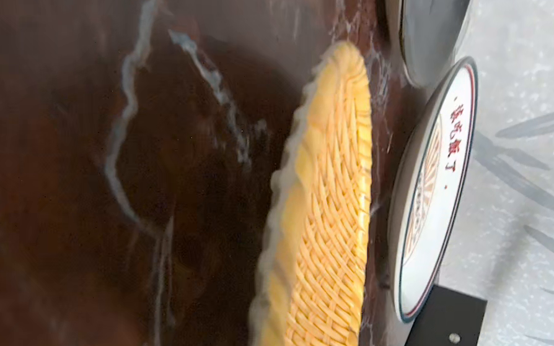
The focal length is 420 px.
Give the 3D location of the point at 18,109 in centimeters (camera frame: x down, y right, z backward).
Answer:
(-1.1, -5.0, -7.9)

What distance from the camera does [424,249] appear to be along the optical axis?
400 mm

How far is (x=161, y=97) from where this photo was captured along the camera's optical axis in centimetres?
10.9

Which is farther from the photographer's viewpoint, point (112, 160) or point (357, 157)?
point (357, 157)

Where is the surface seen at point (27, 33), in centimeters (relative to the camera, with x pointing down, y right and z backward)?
(-2.5, -4.8, -7.9)

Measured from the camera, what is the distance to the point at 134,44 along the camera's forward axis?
0.326ft

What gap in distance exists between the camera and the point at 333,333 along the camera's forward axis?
0.184 meters

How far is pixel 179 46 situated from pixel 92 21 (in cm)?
2.6

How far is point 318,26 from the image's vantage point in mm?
173

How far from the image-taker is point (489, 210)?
54.1cm

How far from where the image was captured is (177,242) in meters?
0.124

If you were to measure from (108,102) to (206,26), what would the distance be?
1.48 inches

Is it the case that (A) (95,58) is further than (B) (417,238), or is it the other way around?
(B) (417,238)

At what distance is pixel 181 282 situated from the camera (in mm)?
129

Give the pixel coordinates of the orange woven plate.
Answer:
(328, 234)

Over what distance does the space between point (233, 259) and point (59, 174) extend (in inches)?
3.00

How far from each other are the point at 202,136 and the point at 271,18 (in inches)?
1.87

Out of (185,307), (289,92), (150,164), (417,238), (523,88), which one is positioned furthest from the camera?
(523,88)
